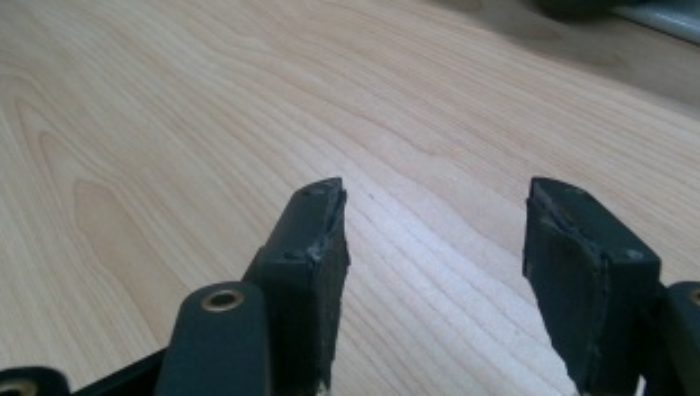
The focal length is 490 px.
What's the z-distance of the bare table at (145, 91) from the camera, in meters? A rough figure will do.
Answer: 0.31 meters from the camera.
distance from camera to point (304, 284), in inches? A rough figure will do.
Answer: Roughly 3 inches from the viewpoint.
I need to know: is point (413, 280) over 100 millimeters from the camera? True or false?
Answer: True
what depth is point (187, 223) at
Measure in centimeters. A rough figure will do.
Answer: About 24 centimeters from the camera.
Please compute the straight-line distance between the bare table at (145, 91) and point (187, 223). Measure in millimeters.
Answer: Roughly 113 millimeters.
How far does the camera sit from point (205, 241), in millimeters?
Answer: Approximately 232 millimeters.
